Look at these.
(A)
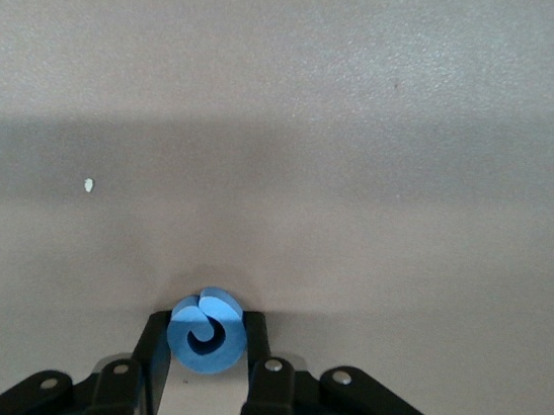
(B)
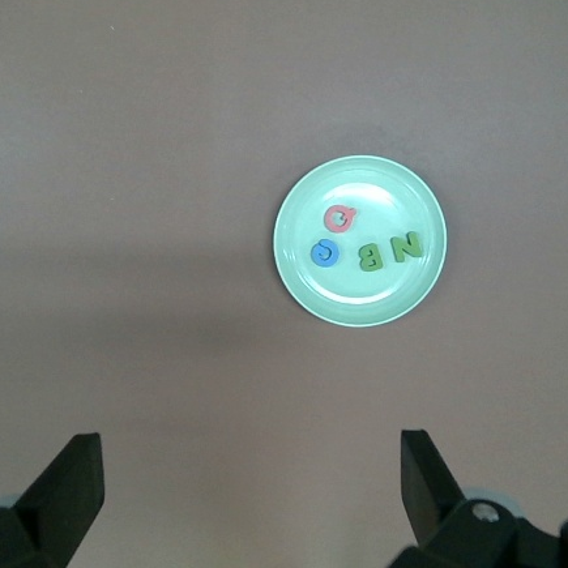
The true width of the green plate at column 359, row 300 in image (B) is 200 mm.
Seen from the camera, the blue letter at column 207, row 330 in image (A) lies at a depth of 149 mm.
